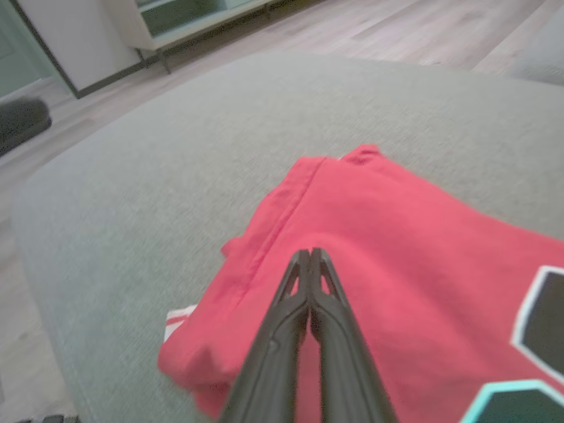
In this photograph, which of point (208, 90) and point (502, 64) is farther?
point (502, 64)

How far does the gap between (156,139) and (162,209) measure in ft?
0.520

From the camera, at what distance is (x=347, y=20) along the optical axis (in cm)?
220.4

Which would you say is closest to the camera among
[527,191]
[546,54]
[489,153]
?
[527,191]

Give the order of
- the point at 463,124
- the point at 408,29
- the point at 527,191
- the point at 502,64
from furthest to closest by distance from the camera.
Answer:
the point at 408,29 > the point at 502,64 > the point at 463,124 > the point at 527,191

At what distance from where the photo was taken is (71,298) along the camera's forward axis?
233 millimetres

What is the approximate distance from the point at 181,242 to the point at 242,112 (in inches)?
8.59

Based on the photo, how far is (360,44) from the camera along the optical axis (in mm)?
1724

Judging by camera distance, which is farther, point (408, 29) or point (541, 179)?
point (408, 29)

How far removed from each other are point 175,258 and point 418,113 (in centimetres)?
26.0

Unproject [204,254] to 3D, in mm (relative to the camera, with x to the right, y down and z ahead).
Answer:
(-58, 33, 221)

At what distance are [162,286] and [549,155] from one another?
0.299 metres

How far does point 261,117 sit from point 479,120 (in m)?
0.234

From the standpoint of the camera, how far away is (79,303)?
22.7 cm

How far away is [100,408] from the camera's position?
16.4 cm

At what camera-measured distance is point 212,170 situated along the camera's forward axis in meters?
0.301

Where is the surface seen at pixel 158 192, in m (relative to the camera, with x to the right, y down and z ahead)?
(-0.122, -0.018, 0.301)

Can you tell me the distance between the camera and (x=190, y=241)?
0.775 ft

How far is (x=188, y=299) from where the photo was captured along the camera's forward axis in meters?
0.198

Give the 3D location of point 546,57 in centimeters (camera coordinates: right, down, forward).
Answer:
(40.1, -23.6, 41.0)

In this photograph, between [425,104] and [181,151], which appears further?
[181,151]

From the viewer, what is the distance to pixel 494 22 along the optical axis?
1586mm

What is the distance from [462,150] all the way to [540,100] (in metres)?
0.124
